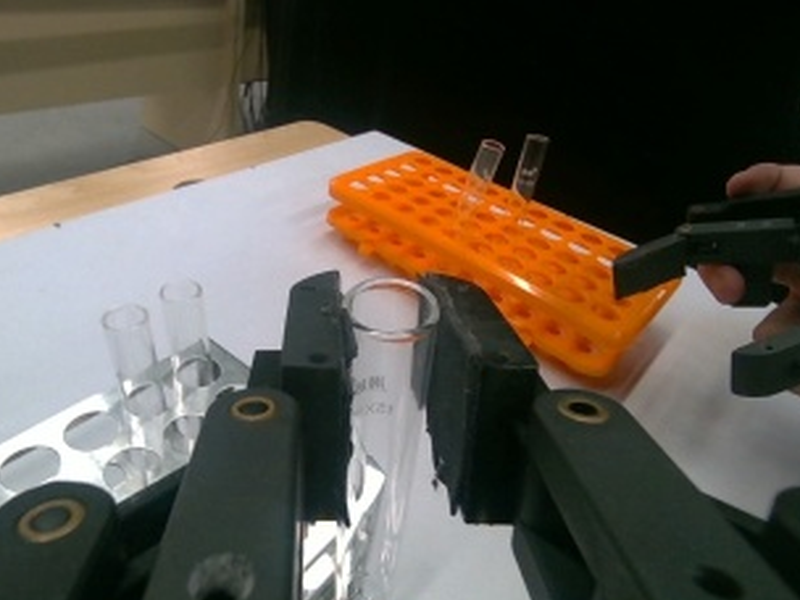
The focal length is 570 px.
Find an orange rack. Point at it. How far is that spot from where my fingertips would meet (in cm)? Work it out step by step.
Where the fingertips would meet: pixel (374, 323), depth ≈ 11.2 cm
Orange rack: pixel (538, 256), depth ≈ 39.1 cm
Ahead = object depth - fingertip depth = 39.1 - 11.2 = 27.9 cm
Right of the fingertips ≈ 13.7 cm
Down from the fingertips ≈ -4.1 cm
Straight-line distance = √(ahead² + right² + down²) = √(27.9² + 13.7² + (-4.1)²) = 31.4 cm
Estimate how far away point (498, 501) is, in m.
0.08
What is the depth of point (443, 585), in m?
0.25
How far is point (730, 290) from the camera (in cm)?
28.5
